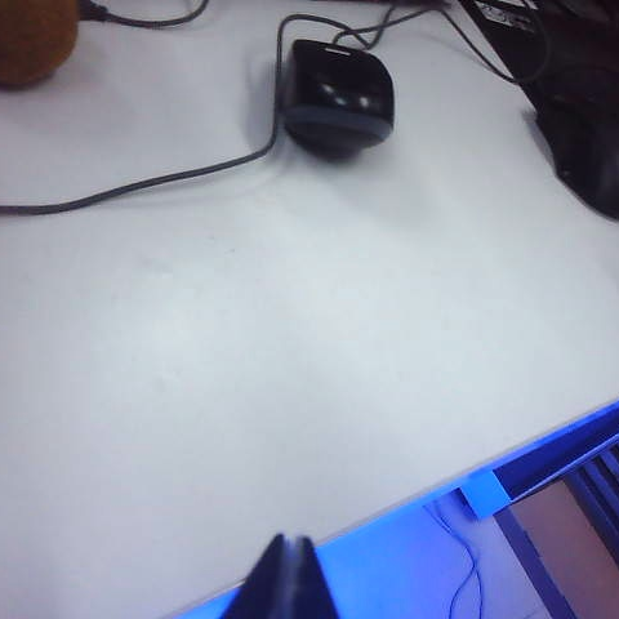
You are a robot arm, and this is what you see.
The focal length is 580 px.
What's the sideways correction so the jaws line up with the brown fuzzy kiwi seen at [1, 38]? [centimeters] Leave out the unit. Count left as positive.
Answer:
12.4
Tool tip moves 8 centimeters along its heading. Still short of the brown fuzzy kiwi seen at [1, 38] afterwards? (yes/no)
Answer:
yes
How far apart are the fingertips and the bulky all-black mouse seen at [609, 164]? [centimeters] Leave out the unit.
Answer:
37.5
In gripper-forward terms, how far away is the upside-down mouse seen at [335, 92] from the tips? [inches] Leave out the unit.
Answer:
8.7
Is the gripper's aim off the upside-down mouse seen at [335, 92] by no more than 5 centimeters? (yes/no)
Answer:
yes
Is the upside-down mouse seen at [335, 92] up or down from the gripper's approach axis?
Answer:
up
